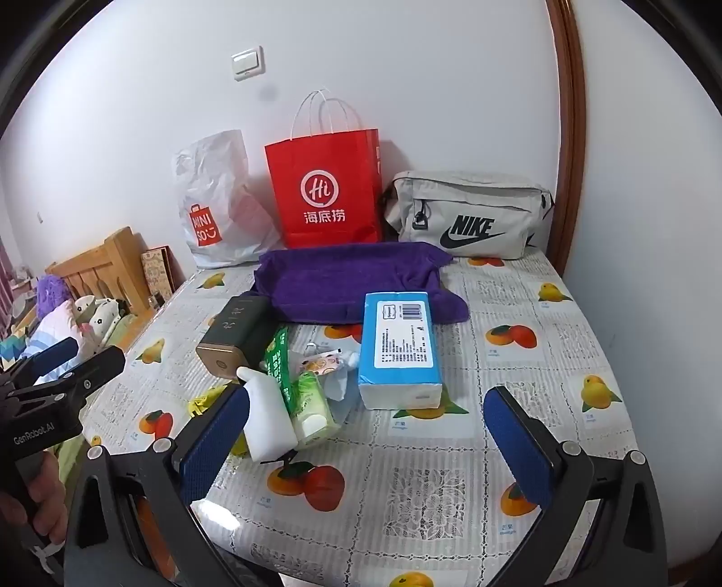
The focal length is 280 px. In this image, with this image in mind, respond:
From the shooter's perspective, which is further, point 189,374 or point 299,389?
point 189,374

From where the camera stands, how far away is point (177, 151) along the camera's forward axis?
60.5 cm

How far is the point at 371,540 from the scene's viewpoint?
7.59 inches

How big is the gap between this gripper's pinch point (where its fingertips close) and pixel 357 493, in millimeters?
184

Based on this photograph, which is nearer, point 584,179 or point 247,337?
point 247,337

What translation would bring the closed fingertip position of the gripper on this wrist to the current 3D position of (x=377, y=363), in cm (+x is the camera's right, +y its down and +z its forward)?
(1.0, 2.4, 16.8)

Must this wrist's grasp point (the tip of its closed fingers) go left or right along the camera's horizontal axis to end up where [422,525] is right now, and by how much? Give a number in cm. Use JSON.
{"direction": "right", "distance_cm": 5.2}

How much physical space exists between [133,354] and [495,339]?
0.663 metres

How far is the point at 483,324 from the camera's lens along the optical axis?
1.351 feet

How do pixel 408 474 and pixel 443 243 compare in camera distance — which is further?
pixel 443 243

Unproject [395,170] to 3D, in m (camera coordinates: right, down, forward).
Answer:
(0.071, -0.337, 0.621)

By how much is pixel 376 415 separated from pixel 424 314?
141 mm

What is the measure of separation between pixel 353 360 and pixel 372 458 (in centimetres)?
12.9

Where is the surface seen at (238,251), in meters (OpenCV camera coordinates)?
(-0.303, -0.133, 0.600)

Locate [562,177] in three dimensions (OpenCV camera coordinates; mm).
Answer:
(508, -336, 529)

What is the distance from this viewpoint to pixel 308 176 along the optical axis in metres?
0.536

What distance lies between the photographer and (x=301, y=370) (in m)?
0.345

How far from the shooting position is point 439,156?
586 mm

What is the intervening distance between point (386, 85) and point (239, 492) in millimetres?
784

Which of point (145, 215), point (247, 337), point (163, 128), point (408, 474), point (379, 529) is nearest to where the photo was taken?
point (379, 529)

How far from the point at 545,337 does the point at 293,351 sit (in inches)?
15.34

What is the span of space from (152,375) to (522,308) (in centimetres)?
65.5

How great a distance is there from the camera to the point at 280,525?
0.666 feet

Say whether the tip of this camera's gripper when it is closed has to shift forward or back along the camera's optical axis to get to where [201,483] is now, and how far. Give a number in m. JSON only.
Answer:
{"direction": "back", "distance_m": 0.068}

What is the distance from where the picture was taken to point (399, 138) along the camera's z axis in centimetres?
57.3

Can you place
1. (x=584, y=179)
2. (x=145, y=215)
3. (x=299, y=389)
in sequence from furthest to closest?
1. (x=145, y=215)
2. (x=584, y=179)
3. (x=299, y=389)

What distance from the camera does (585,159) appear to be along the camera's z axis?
45.4cm
